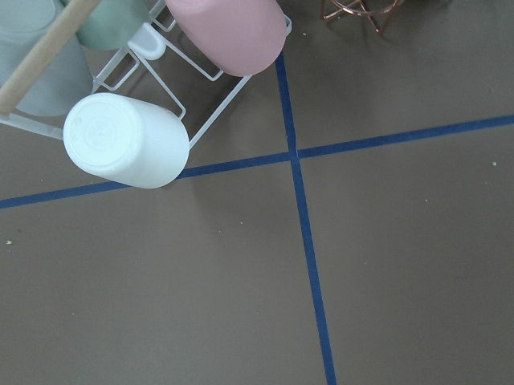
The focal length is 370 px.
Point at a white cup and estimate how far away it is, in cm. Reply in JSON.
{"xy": [127, 140], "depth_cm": 25.0}
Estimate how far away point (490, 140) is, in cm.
37.7
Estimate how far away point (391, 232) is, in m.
0.39
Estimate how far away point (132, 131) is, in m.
0.25
